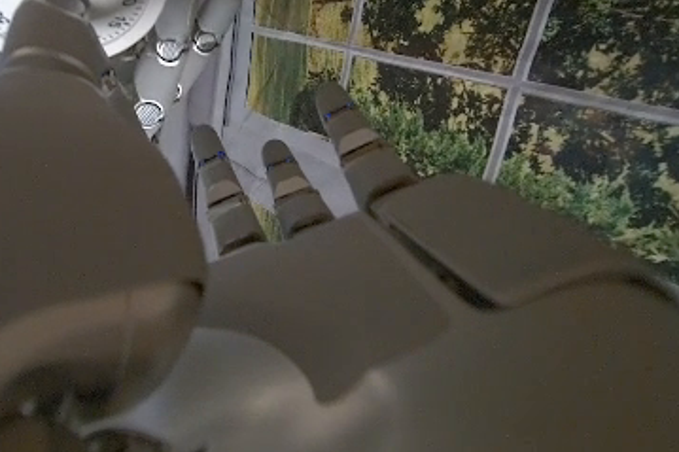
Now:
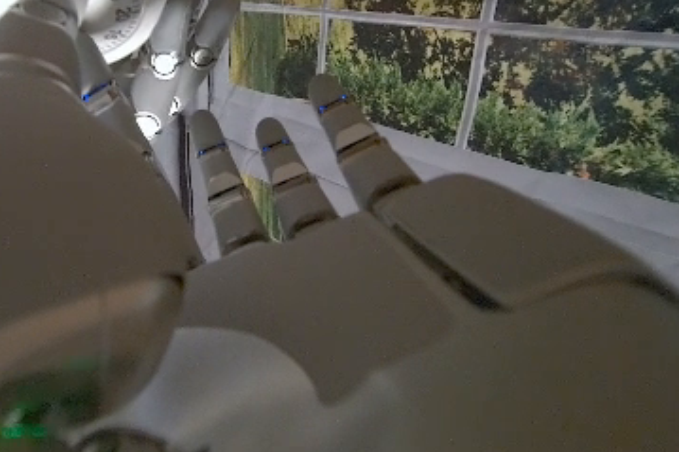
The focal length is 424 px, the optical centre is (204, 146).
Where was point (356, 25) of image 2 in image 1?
[381, 66]
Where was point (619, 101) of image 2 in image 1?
[658, 182]
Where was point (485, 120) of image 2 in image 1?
[508, 182]
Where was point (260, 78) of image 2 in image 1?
[276, 106]
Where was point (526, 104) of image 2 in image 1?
[555, 172]
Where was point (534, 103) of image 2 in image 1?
[563, 171]
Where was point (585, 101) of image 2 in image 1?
[620, 177]
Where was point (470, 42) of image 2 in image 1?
[499, 99]
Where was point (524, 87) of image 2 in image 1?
[554, 154]
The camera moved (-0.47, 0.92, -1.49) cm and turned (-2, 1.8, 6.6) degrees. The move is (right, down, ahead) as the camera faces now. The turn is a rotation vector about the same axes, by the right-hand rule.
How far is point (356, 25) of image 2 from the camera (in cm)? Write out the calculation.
Match in image 1: (381, 66)
Lens distortion: small, but non-square pixels can throw off triangulation
Depth ≈ 54.4 cm
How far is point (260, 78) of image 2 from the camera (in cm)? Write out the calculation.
Match in image 1: (276, 106)
Lens distortion: small
With the camera's turn undone = (276, 106) rotated by (2, -1.8, -6.6) degrees = (257, 84)
Parallax in y = 84 - 78 = 6 px, too small to triangulate
Depth ≈ 69.6 cm
